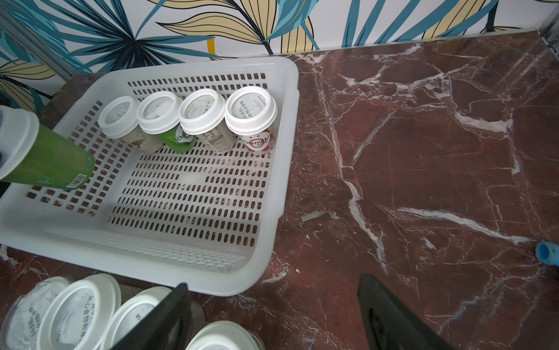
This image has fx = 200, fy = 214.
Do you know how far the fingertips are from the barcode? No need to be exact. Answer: 27 cm
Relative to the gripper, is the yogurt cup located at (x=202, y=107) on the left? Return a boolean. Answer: true
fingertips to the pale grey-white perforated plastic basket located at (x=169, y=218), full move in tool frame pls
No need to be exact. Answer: 16 cm left, then 11 cm down, then 18 cm forward
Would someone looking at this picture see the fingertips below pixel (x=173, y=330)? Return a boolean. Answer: false
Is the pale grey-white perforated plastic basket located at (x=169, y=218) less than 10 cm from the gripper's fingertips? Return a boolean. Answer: false
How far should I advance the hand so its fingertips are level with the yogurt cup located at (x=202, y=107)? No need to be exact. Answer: 24 cm
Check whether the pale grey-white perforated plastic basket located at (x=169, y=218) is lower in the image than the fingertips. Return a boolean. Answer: false
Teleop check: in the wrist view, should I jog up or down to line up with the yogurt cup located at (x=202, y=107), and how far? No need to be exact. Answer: 4 cm up
